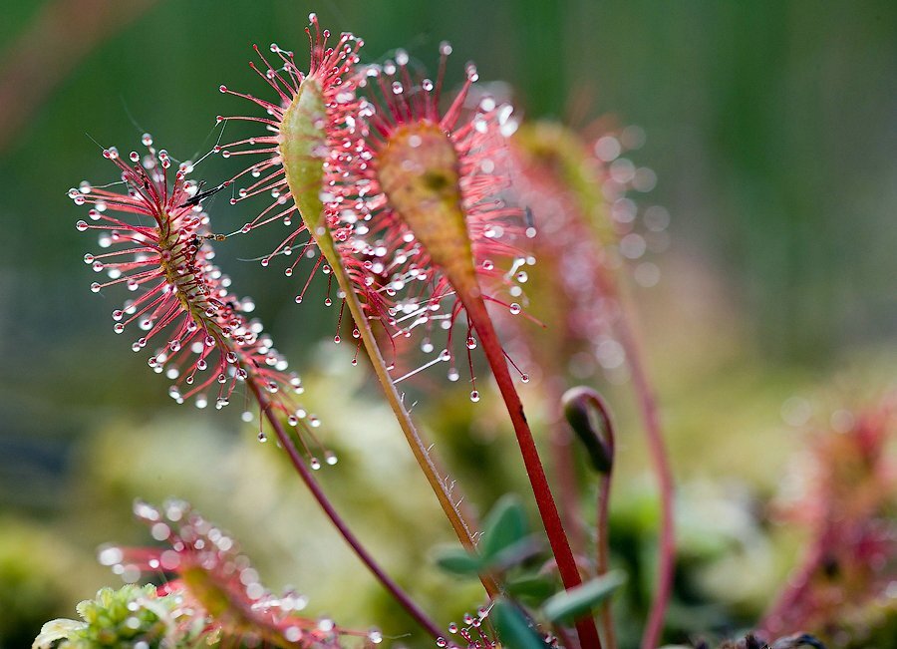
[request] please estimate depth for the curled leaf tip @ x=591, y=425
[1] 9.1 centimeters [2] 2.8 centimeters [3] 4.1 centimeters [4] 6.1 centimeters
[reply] [1] 9.1 centimeters
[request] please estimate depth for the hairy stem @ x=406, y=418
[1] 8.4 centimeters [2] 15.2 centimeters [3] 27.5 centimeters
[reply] [1] 8.4 centimeters
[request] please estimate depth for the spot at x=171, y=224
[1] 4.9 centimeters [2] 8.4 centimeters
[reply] [2] 8.4 centimeters
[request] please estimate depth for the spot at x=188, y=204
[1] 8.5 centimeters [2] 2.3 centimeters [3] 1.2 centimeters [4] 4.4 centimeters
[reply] [1] 8.5 centimeters
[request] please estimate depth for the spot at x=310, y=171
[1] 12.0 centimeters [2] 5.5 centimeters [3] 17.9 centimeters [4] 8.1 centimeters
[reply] [4] 8.1 centimeters
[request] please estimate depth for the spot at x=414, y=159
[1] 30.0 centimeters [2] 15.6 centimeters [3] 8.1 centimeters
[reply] [3] 8.1 centimeters
